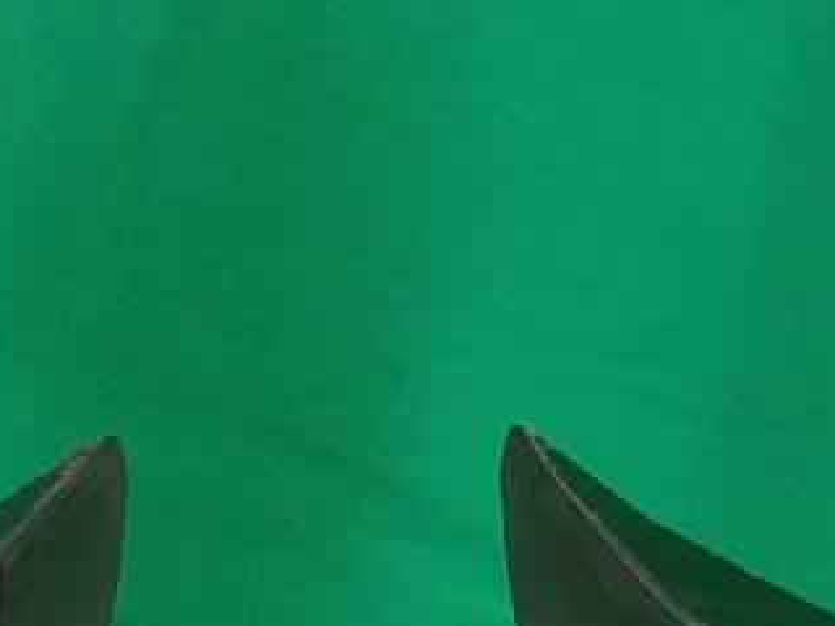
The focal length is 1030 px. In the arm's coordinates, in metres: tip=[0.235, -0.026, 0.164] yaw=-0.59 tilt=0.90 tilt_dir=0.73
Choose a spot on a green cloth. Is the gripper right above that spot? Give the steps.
Green cloth: pixel (371, 84)
Spot straight below the gripper: (151, 393)
Offset right in the picture ~ 0.067 m
Offset up in the picture ~ 0.093 m
Picture right, in the arm's axes = (cos(yaw), sin(yaw)) = (cos(-0.59), sin(-0.59)) = (0.831, -0.556)
Picture up, in the arm's axes = (-sin(yaw), cos(yaw)) = (0.556, 0.831)
Move = offset right * picture right + offset up * picture up = 0.067 * (0.831, -0.556) + 0.093 * (0.556, 0.831) = (0.107, 0.040) m
Goal = tip + move = (0.235, -0.026) + (0.107, 0.040) = (0.342, 0.014) m
Distance to move = sqrt(0.107**2 + 0.040**2) = 0.114 m
Lined up (within 0.02 m)? 0.114 >= 0.02, so no
